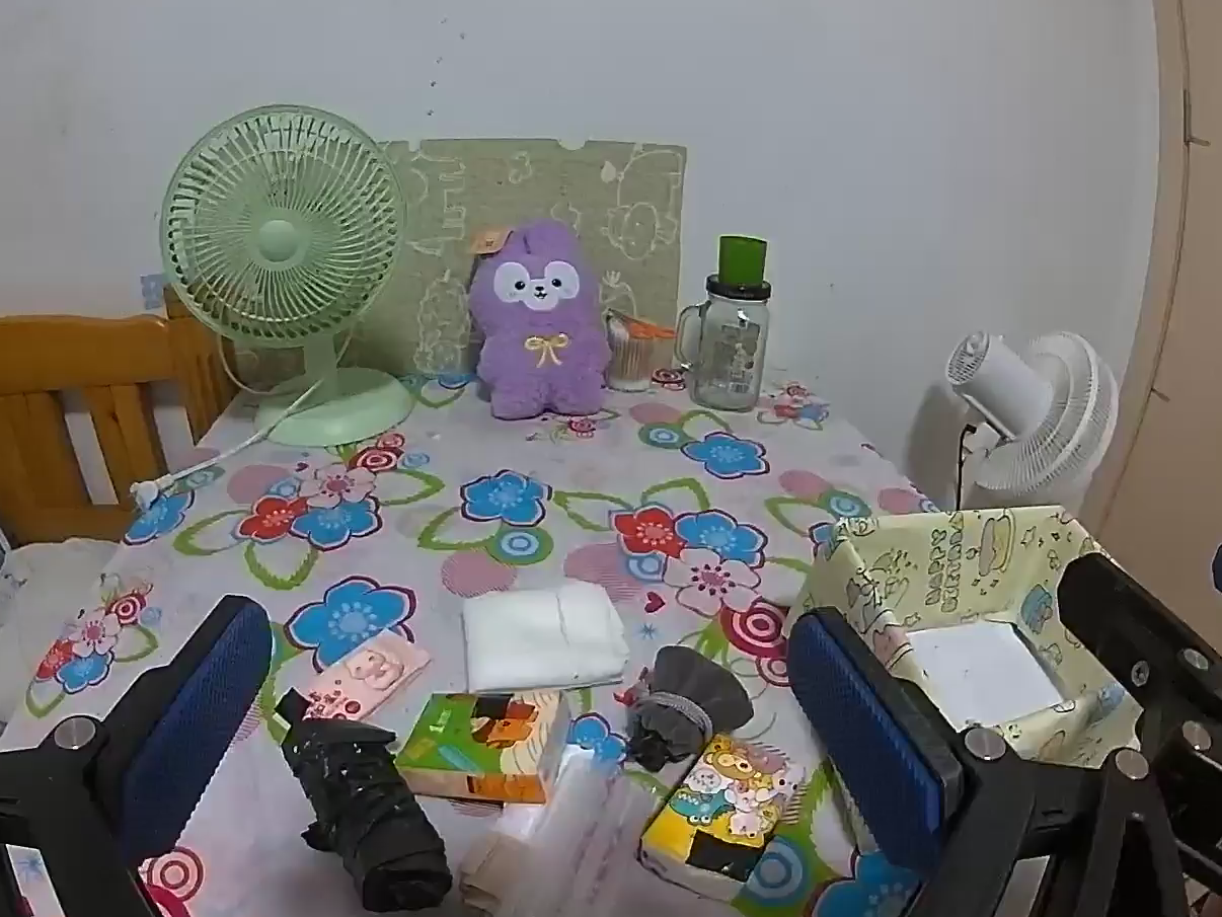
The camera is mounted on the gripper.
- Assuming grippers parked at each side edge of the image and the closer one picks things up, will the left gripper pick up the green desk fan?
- yes
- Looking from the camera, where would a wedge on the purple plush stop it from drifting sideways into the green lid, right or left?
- right
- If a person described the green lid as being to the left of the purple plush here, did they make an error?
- yes
